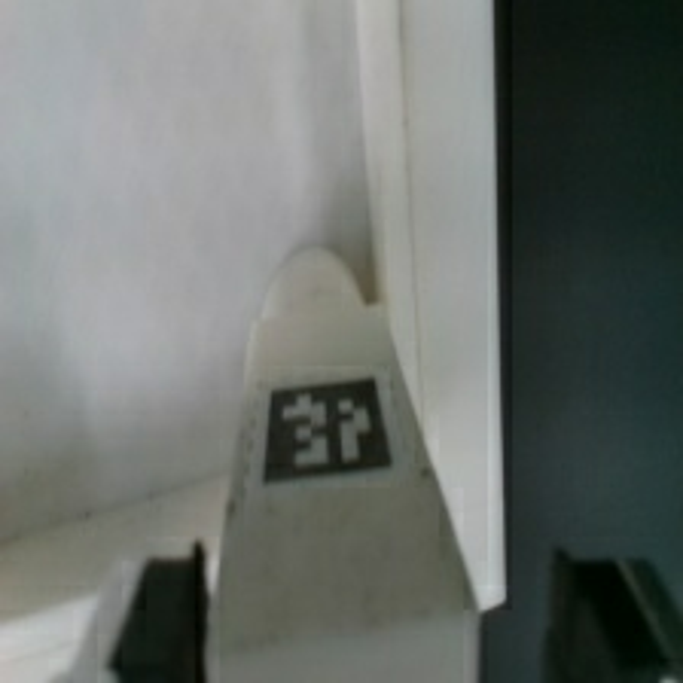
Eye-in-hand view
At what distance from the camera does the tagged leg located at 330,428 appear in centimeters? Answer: 8.7 cm or so.
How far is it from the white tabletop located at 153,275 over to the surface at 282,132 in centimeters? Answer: ~4.4 cm
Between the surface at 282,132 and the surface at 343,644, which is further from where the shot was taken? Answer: Farther: the surface at 282,132
